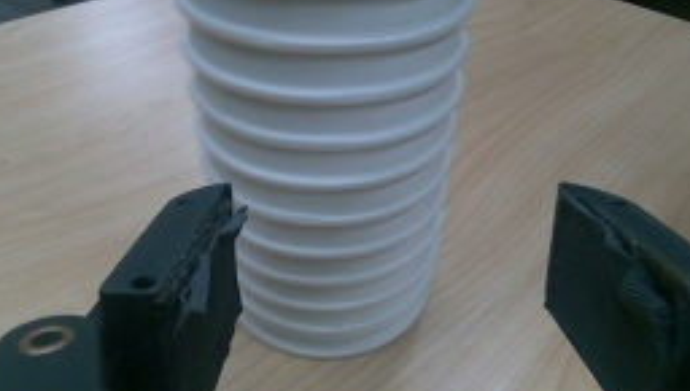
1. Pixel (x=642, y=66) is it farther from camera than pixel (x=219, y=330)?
yes
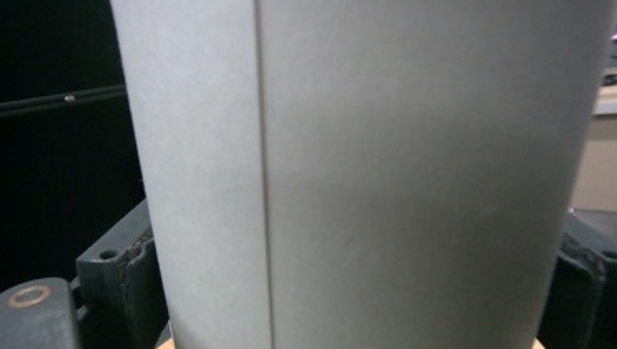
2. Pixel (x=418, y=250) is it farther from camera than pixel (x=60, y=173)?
no
